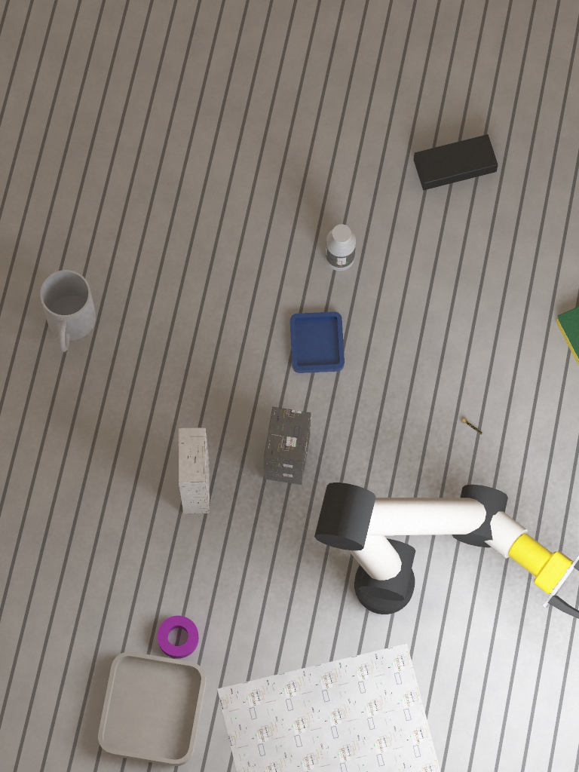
Query: Judging from the image, how far is the point at (151, 668) from the bottle at (340, 248)?
Result: 0.72 m
Query: From the camera, how far is the box at (286, 445)?
Result: 3.41 m
Query: Depth to the mug at (68, 306), please.
Result: 3.60 m
Query: What's the camera's distance to the bottle at (340, 248)?
Result: 3.55 m
Query: How far off is the point at (151, 668) from whoever took this picture?
Result: 3.43 m
Query: What is the direct line distance between the point at (320, 347) and the box at (286, 445)?
Result: 0.24 m
